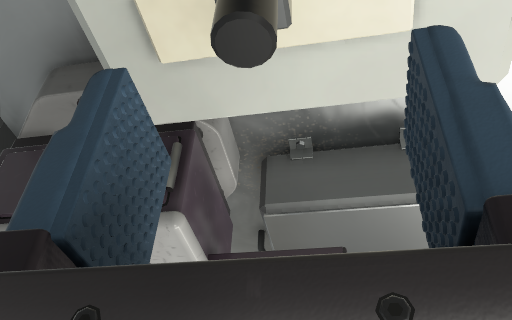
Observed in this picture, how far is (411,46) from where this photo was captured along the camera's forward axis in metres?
0.110

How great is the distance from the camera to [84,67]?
465mm

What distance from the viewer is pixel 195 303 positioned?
6.6 cm

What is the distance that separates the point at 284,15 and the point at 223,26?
4.4 cm

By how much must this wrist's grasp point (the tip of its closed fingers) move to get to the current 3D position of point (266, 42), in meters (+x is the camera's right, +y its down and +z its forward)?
(-0.001, -0.026, 0.035)

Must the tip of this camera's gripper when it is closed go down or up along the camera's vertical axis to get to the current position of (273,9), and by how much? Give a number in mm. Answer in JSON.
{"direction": "up", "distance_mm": 39}

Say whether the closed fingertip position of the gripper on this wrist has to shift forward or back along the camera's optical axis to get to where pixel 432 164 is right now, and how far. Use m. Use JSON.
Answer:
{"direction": "back", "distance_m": 0.034}

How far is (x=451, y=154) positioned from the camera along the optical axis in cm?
8.4

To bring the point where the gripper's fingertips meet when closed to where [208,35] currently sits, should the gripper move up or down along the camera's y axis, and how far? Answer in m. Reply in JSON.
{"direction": "up", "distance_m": 0.061}

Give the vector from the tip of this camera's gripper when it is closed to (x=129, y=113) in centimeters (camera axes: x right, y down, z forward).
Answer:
(-3.8, 0.3, -0.8)

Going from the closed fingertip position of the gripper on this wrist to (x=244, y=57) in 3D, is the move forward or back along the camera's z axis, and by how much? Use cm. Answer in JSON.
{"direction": "forward", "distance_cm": 4.0}

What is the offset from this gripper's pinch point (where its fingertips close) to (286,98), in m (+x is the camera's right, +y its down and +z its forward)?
(0.017, -0.028, 0.206)

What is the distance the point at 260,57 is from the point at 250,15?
1.7 centimetres

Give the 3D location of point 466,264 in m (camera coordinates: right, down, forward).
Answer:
(0.028, 0.014, 0.063)

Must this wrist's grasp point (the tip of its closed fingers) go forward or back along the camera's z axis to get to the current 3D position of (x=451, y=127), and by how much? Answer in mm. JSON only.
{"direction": "back", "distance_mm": 42}

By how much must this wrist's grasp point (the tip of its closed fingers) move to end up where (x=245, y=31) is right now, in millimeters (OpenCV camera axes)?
(-8, -29, 32)

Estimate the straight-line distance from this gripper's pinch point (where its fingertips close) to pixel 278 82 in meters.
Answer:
0.199

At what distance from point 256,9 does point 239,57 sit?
18 mm

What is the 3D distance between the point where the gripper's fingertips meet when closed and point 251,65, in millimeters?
48

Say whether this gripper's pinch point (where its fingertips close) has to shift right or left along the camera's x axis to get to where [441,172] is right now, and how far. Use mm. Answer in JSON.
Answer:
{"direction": "right", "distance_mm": 30}
